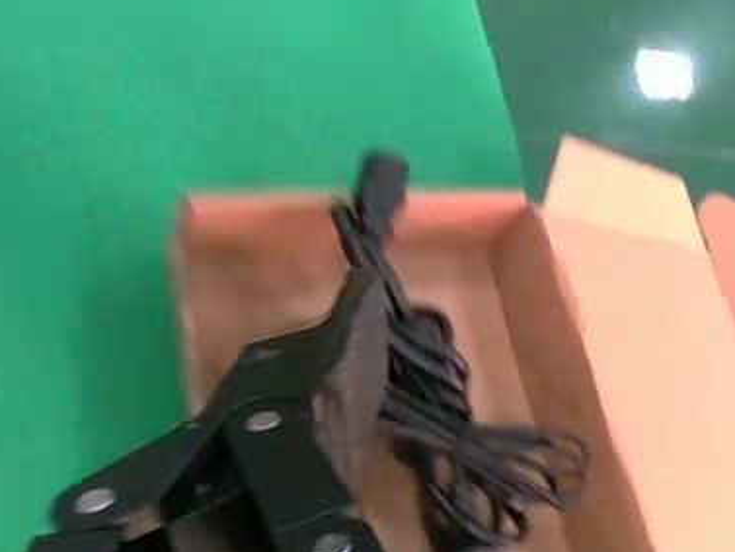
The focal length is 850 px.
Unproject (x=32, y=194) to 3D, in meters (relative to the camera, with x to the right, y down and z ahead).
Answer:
(-0.146, -0.037, 0.416)

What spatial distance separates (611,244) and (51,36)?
1.057 ft

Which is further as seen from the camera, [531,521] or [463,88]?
[463,88]

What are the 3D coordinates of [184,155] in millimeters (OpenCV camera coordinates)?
(-88, -60, 449)

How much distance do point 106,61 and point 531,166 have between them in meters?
0.240

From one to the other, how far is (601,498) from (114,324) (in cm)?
23.6

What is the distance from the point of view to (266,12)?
1.662 ft

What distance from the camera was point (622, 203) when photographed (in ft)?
1.741

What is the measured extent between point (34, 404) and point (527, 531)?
0.218 m

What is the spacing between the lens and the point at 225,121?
1.527 feet

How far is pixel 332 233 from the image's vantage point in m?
0.432

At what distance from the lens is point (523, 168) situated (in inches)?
20.33

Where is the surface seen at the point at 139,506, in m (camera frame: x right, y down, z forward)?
(-0.025, 0.026, 0.105)

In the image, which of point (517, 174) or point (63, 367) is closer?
point (63, 367)

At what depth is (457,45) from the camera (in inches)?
21.39

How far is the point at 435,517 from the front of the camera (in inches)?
15.43

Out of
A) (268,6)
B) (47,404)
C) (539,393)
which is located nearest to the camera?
(47,404)

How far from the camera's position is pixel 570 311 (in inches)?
16.69

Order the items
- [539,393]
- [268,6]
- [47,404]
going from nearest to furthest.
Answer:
[47,404] → [539,393] → [268,6]

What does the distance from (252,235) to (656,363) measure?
0.788ft

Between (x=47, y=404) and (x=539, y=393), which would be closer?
(x=47, y=404)

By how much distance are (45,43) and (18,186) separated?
0.083 meters

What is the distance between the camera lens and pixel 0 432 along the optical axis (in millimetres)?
367
